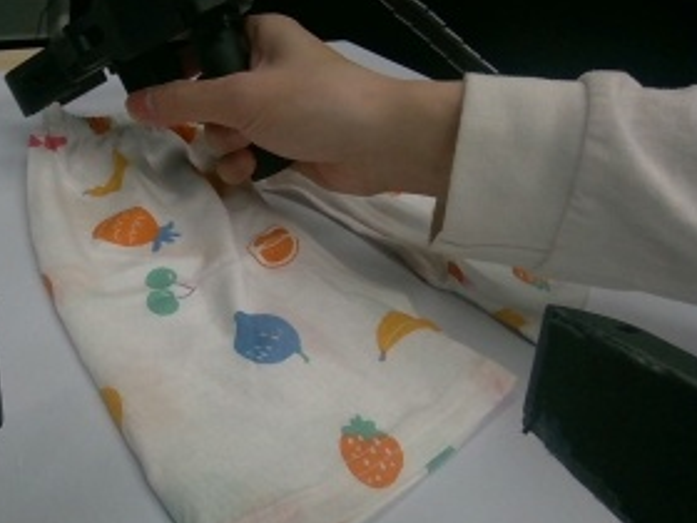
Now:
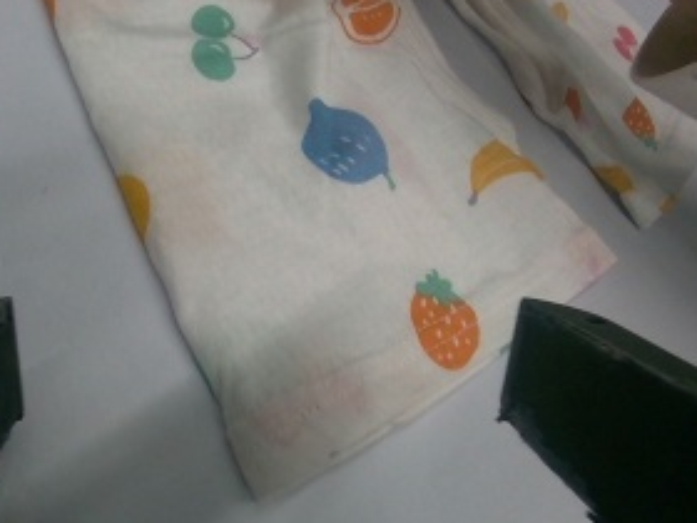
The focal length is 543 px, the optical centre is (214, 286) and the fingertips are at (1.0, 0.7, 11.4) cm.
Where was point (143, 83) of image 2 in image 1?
[113, 326]
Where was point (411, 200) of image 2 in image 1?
[327, 367]
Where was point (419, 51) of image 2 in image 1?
[319, 262]
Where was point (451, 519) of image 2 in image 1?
out of view
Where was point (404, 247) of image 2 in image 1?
[327, 402]
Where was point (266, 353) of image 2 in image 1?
[217, 494]
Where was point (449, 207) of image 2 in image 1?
[362, 366]
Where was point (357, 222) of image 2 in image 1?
[284, 391]
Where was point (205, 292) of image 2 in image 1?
[166, 457]
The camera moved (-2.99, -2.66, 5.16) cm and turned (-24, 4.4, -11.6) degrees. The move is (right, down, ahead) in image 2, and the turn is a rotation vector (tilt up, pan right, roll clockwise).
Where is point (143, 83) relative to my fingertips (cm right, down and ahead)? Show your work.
In image 1: (113, 326)
Lens distortion: small
Without the rotation = (113, 326) rotated by (24, -4.4, 11.6) degrees = (78, 62)
Disparity in x = 78 - 143 = -65 px
Pixels from centre = 78 - 214 = -136 px
Depth = (focal length * move right - pixels from centre * move ahead) / disparity = (543 * (-2.99) - (-136) * 5.16) / (-65) = (-1623.57 - (-701.76)) / (-65) = -921.81 / (-65) = 14.2 cm
Right of the camera = (x - centre x) * depth / focal length = (143 - 214) * 14.2 / 543 = -1.9 cm
Down from the camera = (y - centre y) * depth / focal length = (83 - 286) * 14.2 / 543 = -5.3 cm
Offset = (right, down, depth) - fingertips = (-1.9, -5.3, 14.2) - (1.0, 0.7, 11.4) = (-2.9, -6.0, 2.8) cm
Between the fingers? no
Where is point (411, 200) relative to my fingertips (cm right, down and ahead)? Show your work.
In image 1: (327, 367)
Lens distortion: small
Without the rotation = (327, 367) rotated by (24, -4.4, 11.6) degrees = (290, 155)
Disparity in x = 290 - 411 = -121 px
Pixels from centre = 290 - 214 = 76 px
Depth = (focal length * move right - pixels from centre * move ahead) / disparity = (543 * (-2.99) - 76 * 5.16) / (-121) = (-1623.57 - 392.16) / (-121) = -2015.73 / (-121) = 16.7 cm
Right of the camera = (x - centre x) * depth / focal length = (411 - 214) * 16.7 / 543 = 6.1 cm
Down from the camera = (y - centre y) * depth / focal length = (200 - 286) * 16.7 / 543 = -2.6 cm
Offset = (right, down, depth) - fingertips = (6.1, -2.6, 16.7) - (1.0, 0.7, 11.4) = (5.1, -3.3, 5.3) cm
Between the fingers? no
